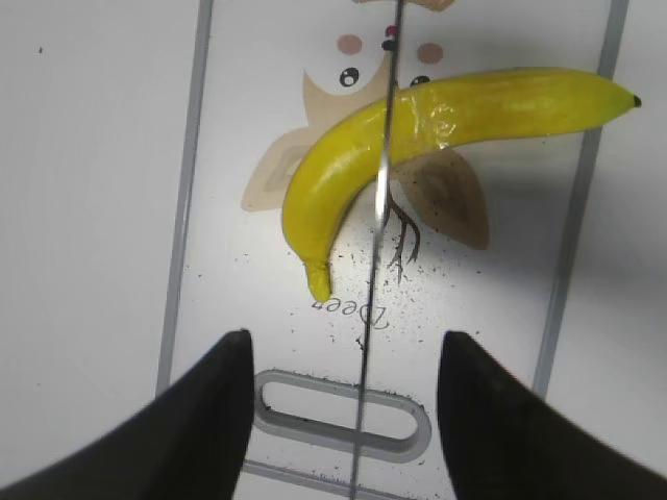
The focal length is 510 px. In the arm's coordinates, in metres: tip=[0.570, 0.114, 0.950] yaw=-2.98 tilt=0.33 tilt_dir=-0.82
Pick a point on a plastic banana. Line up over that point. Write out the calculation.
Plastic banana: pixel (534, 101)
Spot straight below the gripper: (398, 268)
Gap right in the picture ≈ 0.061 m
Gap up in the picture ≈ 0.084 m
Picture right, in the arm's axes = (cos(yaw), sin(yaw)) = (cos(-2.98), sin(-2.98)) = (-0.987, -0.161)
Picture up, in the arm's axes = (-sin(yaw), cos(yaw)) = (0.161, -0.987)
Move = gap right × picture right + gap up × picture up = 0.061 × (-0.987, -0.161) + 0.084 × (0.161, -0.987) = (-0.047, -0.093) m
Target = tip + move = (0.570, 0.114) + (-0.047, -0.093) = (0.523, 0.021) m
Length of the move = √((-0.047)² + (-0.093)²) = 0.104 m
Lined up to begin with (within 0.02 m)? 0.104 ≥ 0.02, so no
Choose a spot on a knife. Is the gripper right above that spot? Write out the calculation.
Knife: pixel (383, 174)
Spot straight below the gripper: (398, 268)
Gap right in the picture ≈ -0.009 m
Gap up in the picture ≈ 0.052 m
Picture right, in the arm's axes = (cos(yaw), sin(yaw)) = (cos(-2.98), sin(-2.98)) = (-0.987, -0.161)
Picture up, in the arm's axes = (-sin(yaw), cos(yaw)) = (0.161, -0.987)
Move = gap right × picture right + gap up × picture up = -0.009 × (-0.987, -0.161) + 0.052 × (0.161, -0.987) = (0.017, -0.050) m
Target = tip + move = (0.570, 0.114) + (0.017, -0.050) = (0.587, 0.064) m
Length of the move = √(0.017² + (-0.050)²) = 0.053 m
Lined up (within 0.02 m)? 0.053 ≥ 0.02, so no
